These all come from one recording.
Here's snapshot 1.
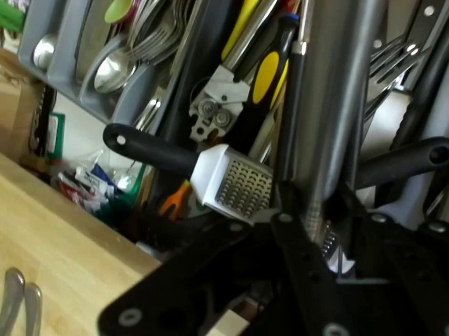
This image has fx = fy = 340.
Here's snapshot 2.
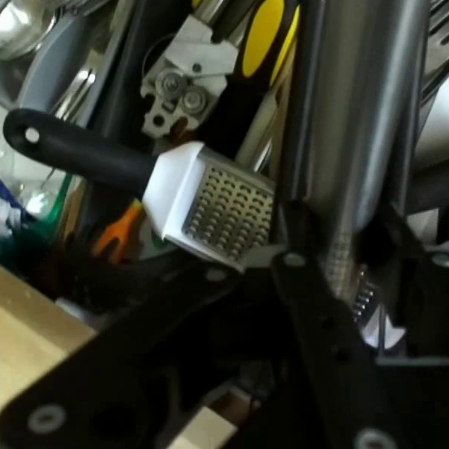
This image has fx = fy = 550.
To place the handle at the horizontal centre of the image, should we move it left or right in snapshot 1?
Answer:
right
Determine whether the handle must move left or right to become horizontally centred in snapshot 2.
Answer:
right
